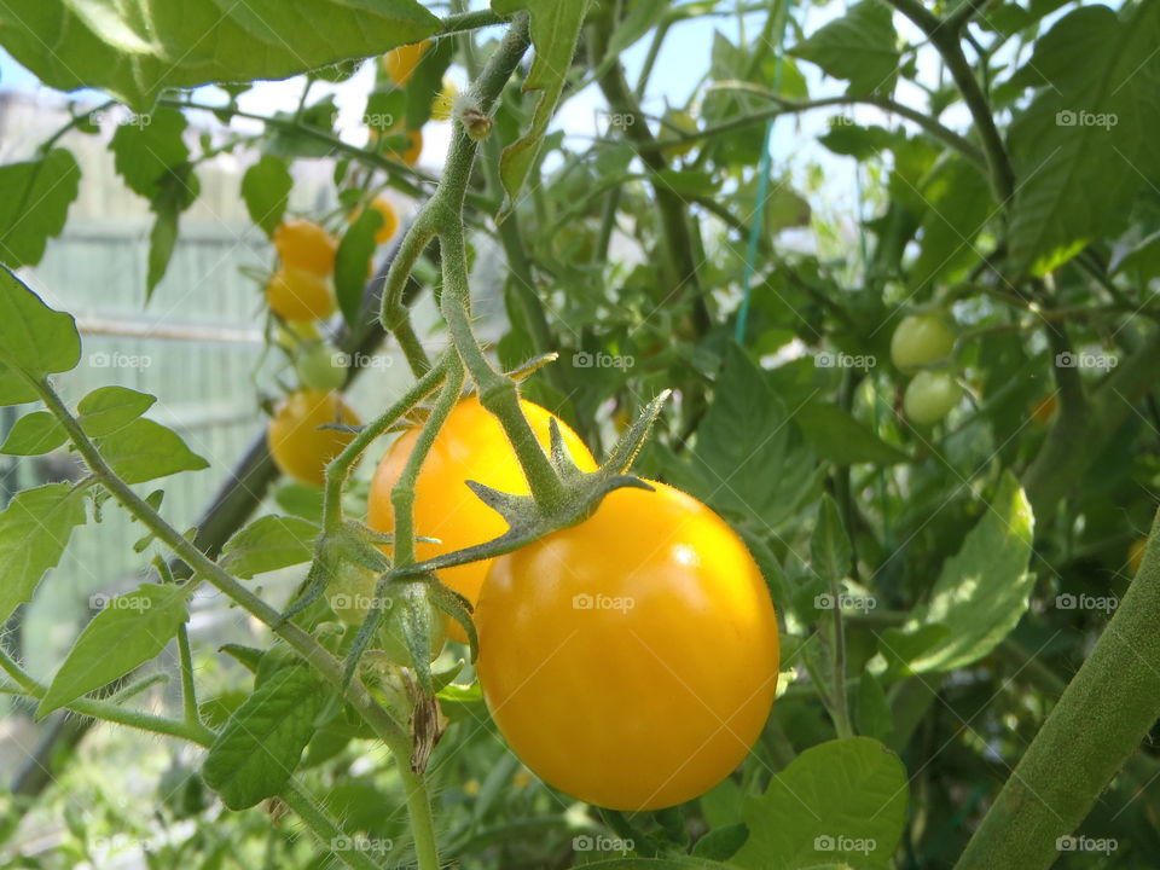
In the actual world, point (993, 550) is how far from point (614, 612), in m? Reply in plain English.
I get 0.134 m.

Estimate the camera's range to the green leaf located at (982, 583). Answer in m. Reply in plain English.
It's roughly 0.371 m from the lens.

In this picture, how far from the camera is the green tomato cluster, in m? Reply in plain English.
Roughly 0.480 m.

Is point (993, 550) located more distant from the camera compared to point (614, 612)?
yes

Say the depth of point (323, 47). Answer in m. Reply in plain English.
I'd estimate 0.252 m.

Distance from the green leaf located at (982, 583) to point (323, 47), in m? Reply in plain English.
Roughly 0.200 m in a straight line.

